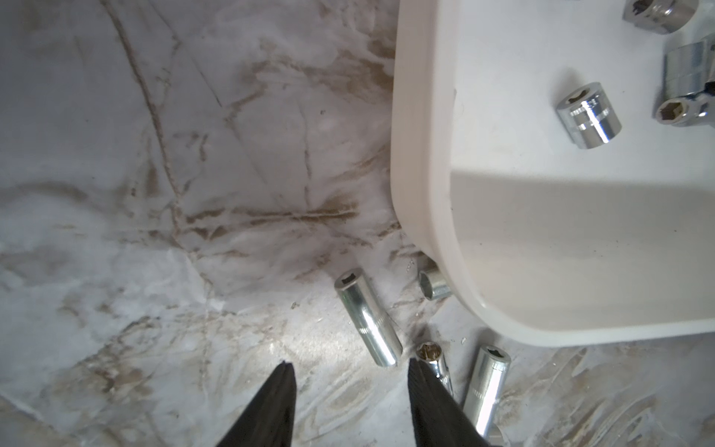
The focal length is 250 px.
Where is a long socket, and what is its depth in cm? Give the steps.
Location: (367, 318)
Edges: (345, 272), (396, 365)
Span in pixels = √((396 − 345)² + (365 − 272)²) = 106 px
Actual span ≈ 5.5 cm
Depth = focal length × actual span ÷ span in pixels = 250 × 5.5 ÷ 106 = 13.0 cm
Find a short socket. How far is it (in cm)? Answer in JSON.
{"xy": [435, 287], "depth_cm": 12.7}
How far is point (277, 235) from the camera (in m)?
0.121
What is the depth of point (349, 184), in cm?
12.3
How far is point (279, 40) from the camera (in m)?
0.108
